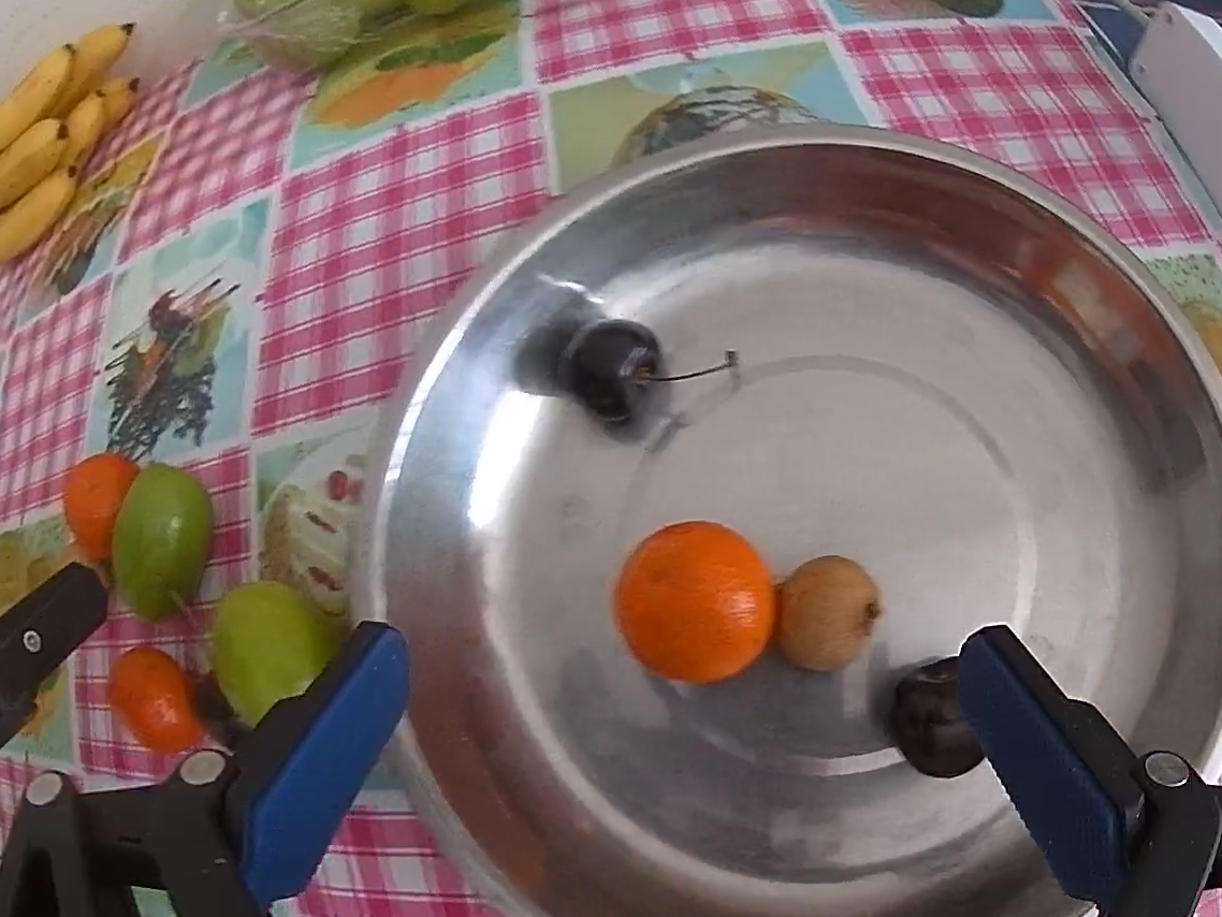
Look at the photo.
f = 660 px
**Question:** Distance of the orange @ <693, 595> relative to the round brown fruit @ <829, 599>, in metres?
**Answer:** 0.031 m

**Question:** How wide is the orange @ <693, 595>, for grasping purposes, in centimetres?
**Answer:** 3.5 cm

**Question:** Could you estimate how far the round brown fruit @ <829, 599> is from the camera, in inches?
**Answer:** 5.5 in

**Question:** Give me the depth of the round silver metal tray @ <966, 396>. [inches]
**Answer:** 6.9 in

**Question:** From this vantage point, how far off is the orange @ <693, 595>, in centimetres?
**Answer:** 13.6 cm

